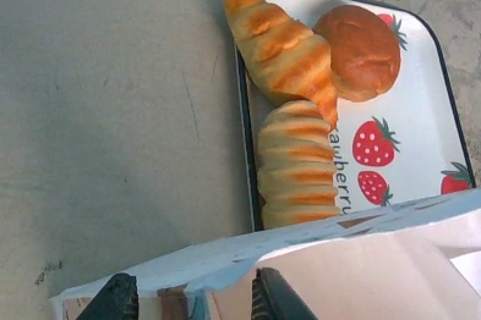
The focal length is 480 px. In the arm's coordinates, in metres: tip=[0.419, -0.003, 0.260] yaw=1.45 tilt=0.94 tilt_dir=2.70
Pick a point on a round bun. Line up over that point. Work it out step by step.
Round bun: pixel (360, 50)
Where the gripper would land: (195, 294)
Error right in the image ~ 0.247 m
Error up in the image ~ 0.229 m
Image right, in the arm's axes = (cos(yaw), sin(yaw)) = (cos(1.45), sin(1.45)) = (0.121, 0.993)
Image up, in the arm's axes = (-sin(yaw), cos(yaw)) = (-0.993, 0.121)
Move = error right * image right + error up * image up = 0.247 * (0.121, 0.993) + 0.229 * (-0.993, 0.121) = (-0.198, 0.273) m
New position = tip + move = (0.419, -0.003) + (-0.198, 0.273) = (0.221, 0.270) m
Distance to move = sqrt((-0.198)**2 + 0.273**2) = 0.337 m
Lined up before moving (within 0.02 m)? 0.337 >= 0.02, so no
